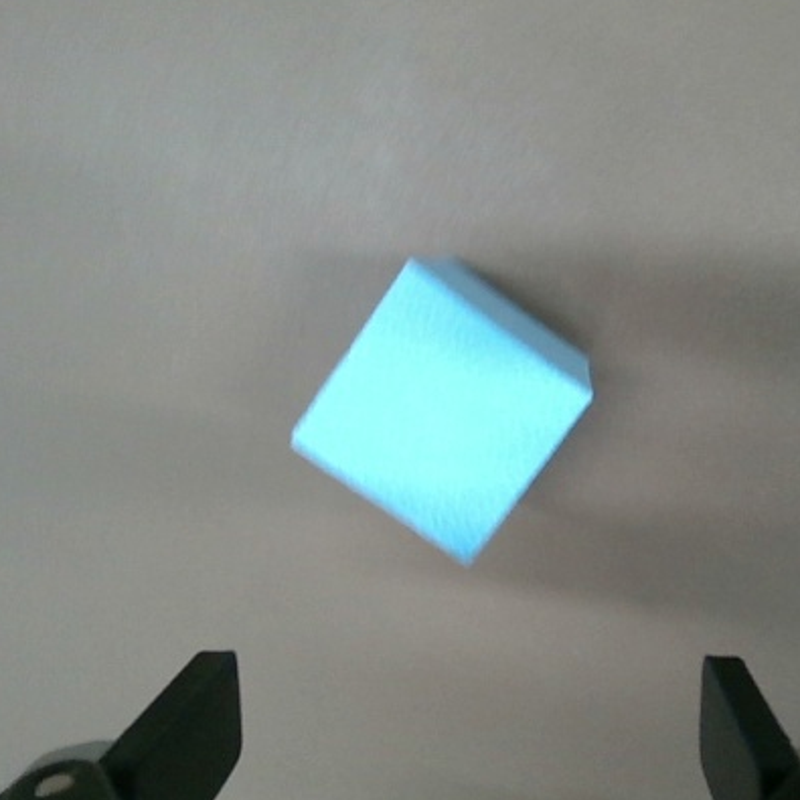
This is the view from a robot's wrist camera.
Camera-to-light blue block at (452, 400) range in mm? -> 208 mm
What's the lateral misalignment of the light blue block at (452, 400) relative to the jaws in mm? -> left 7 mm
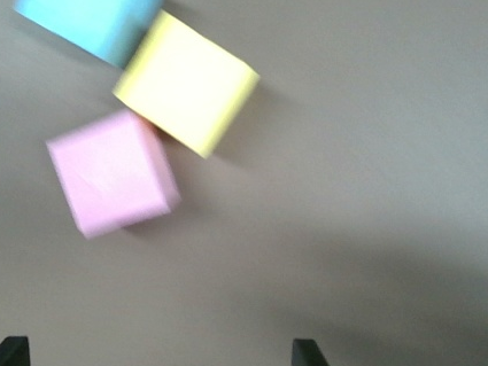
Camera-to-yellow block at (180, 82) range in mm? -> 271 mm
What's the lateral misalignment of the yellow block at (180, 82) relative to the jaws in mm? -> right 5 mm
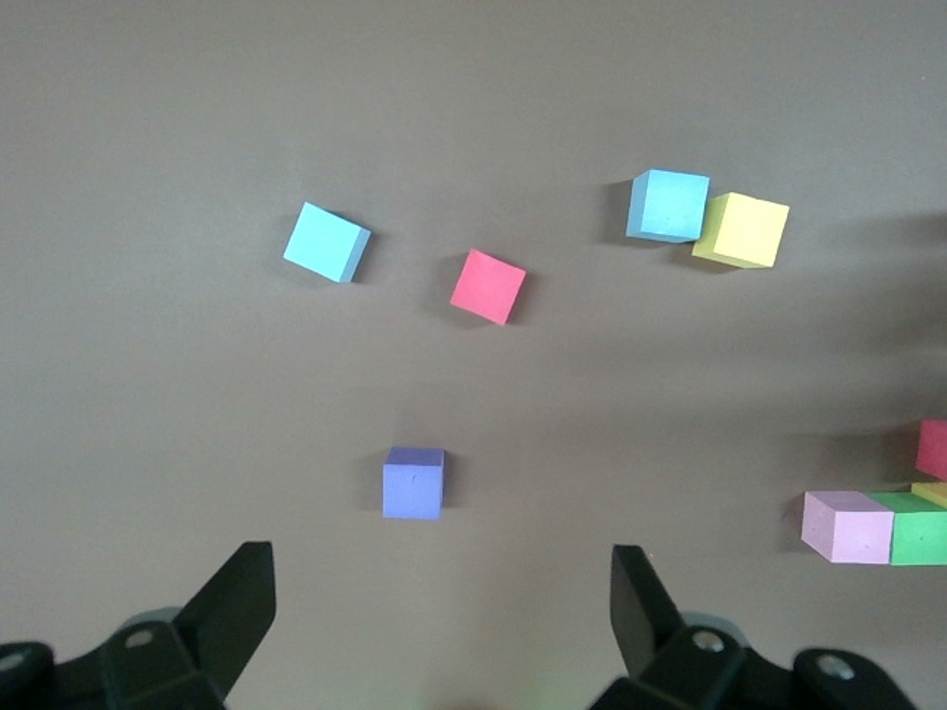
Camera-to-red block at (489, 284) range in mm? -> 570 mm
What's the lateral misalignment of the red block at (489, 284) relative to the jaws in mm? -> right 20 mm
